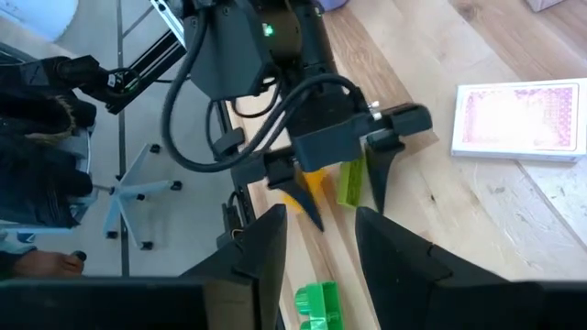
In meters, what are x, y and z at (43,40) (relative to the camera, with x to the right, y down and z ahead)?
(-3.015, -1.516, 3.567)

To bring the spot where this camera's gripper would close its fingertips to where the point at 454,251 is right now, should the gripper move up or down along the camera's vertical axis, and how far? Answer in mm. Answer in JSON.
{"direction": "down", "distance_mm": 58}

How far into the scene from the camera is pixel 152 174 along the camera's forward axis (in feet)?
6.348

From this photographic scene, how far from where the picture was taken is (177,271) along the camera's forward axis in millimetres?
1580

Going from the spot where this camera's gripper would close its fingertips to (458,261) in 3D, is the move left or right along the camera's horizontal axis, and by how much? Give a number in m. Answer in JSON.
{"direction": "right", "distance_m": 0.026}

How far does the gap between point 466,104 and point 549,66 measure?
0.079 m

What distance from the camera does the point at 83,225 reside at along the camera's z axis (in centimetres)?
217.5

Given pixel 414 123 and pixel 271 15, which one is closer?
pixel 271 15

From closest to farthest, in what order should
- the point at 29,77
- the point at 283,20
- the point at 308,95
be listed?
the point at 283,20
the point at 308,95
the point at 29,77

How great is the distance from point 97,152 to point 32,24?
2.242 metres

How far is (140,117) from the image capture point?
2234 millimetres

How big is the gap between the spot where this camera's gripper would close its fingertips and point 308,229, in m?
0.240

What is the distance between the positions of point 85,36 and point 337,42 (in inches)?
151.36

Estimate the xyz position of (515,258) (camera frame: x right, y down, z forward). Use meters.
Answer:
(0.182, 0.076, 0.242)

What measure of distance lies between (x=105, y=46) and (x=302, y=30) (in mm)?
3374

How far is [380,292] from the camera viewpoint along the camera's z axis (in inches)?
3.25

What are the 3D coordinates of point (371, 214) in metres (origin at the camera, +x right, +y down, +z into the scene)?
(0.025, 0.016, 0.096)

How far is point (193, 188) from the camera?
1.700 meters

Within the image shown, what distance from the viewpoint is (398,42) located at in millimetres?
354

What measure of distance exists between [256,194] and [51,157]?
47.59 inches

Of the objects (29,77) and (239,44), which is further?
(29,77)

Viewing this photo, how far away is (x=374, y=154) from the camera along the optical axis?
10.44 inches

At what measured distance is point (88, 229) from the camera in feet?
6.953

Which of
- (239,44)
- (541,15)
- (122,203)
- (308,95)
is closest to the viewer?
(239,44)

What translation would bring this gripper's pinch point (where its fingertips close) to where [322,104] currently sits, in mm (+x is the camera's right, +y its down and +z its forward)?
(12, -66, 121)

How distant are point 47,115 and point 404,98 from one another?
145.6cm
